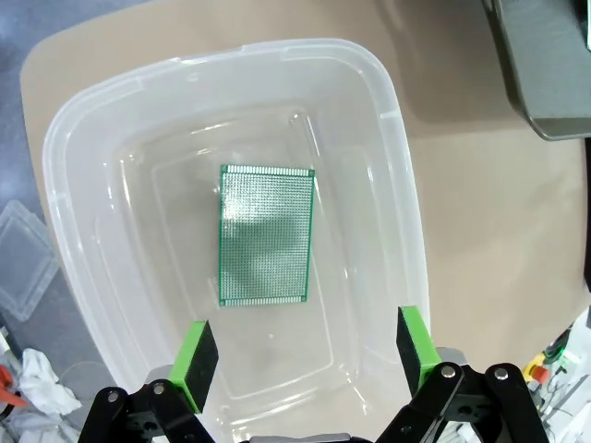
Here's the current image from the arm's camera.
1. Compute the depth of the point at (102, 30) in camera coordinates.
approx. 8.5 in
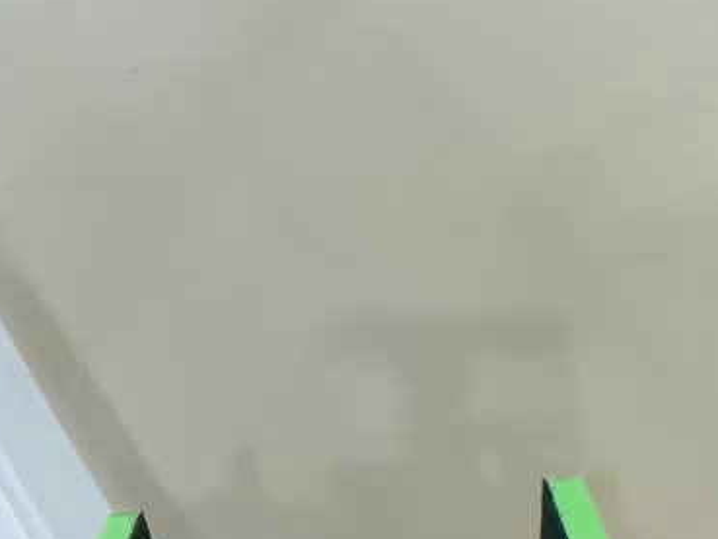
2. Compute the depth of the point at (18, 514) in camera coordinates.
approx. 6.2 in
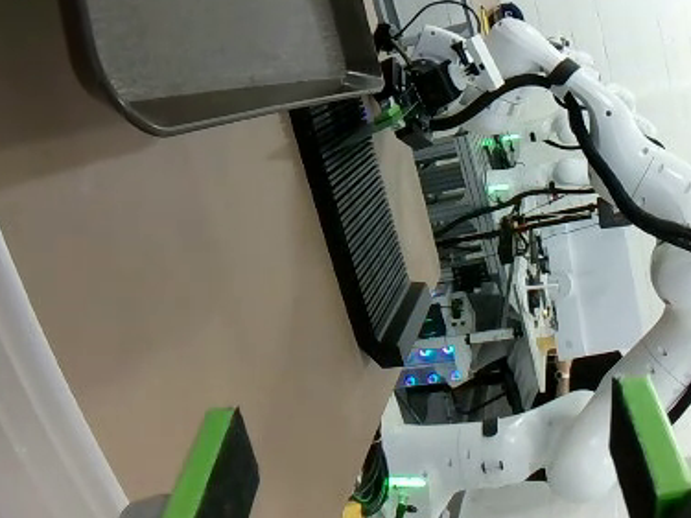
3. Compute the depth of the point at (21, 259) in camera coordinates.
approx. 13.4 in
